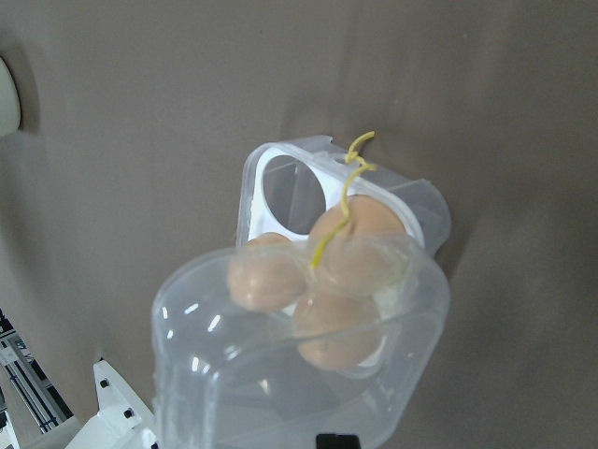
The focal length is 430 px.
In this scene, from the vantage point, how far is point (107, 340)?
0.573 m

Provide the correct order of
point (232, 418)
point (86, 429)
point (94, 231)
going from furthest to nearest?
1. point (86, 429)
2. point (94, 231)
3. point (232, 418)

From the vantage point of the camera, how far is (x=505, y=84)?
6.42 inches

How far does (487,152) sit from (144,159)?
0.279m

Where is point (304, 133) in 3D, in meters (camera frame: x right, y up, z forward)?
(0.002, 0.049, 0.237)

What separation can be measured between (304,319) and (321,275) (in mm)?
24

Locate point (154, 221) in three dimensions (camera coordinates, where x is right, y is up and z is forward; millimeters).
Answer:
(-129, 2, 383)

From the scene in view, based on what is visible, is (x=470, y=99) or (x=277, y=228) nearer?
(x=470, y=99)

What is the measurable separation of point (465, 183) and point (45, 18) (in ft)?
1.370

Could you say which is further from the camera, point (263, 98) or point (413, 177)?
point (263, 98)

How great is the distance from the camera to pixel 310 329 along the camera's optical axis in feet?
0.625

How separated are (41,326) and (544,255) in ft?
2.911

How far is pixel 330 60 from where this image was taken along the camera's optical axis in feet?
0.691

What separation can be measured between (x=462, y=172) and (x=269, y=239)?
0.331 ft

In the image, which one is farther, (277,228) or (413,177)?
(277,228)

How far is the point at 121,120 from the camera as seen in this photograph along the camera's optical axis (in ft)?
1.203

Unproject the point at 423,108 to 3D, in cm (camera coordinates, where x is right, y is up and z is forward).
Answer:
(5.3, 4.9, 18.7)

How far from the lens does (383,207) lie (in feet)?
0.582

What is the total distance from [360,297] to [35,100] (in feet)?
1.552

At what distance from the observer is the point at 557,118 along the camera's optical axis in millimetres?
155

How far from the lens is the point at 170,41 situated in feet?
0.950

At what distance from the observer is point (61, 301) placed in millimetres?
667

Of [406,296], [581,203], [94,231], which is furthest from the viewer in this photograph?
[94,231]
